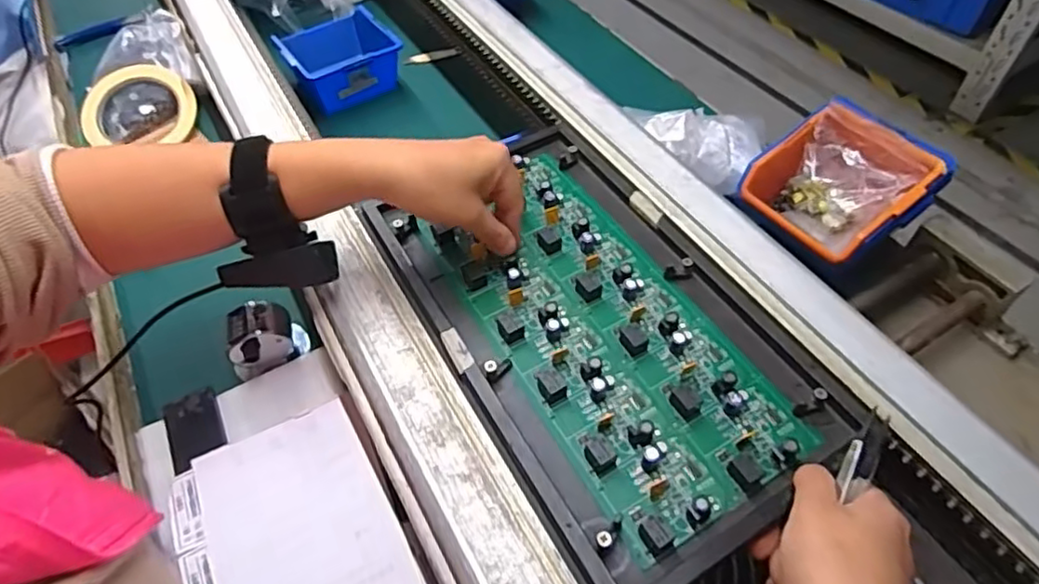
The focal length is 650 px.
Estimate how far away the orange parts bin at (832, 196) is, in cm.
55.9
